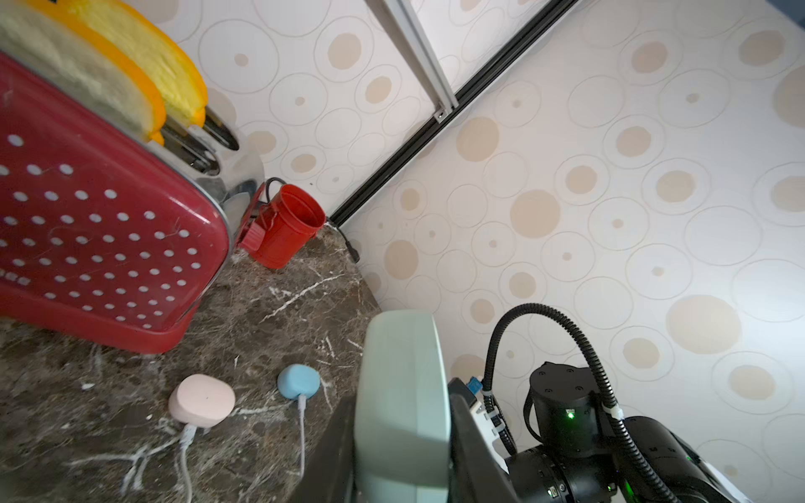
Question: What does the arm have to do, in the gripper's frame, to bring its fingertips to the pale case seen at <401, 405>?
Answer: For the jaws to reach the pale case seen at <401, 405>, they need to travel 0.1 cm right, 1.6 cm up and 1.0 cm back.

